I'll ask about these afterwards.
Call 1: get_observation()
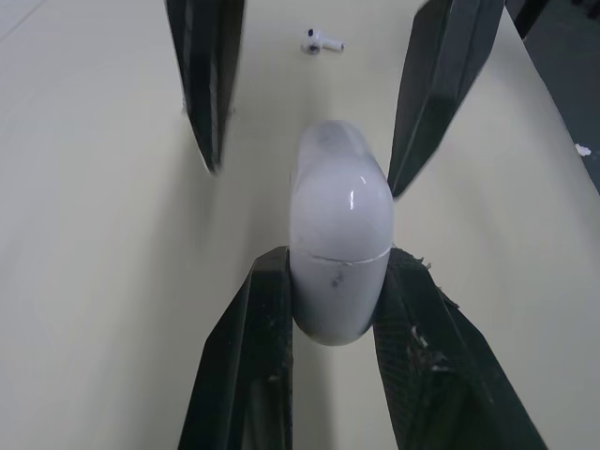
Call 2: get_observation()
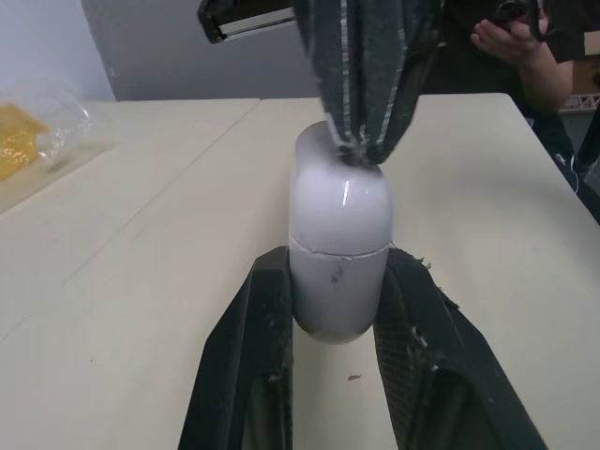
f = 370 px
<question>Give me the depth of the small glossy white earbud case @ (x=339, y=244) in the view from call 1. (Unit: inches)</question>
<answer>2.5 inches.</answer>
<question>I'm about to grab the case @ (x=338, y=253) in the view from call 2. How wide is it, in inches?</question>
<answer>0.8 inches.</answer>
